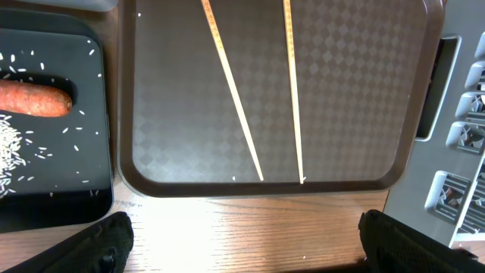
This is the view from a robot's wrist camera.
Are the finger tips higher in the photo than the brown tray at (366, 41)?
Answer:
no
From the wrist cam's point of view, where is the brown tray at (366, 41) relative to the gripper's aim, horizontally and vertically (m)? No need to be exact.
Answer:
right by 0.16 m; up by 0.04 m
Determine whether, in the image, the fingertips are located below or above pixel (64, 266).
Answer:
above
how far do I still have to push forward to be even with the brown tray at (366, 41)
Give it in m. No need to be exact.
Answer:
0.28 m
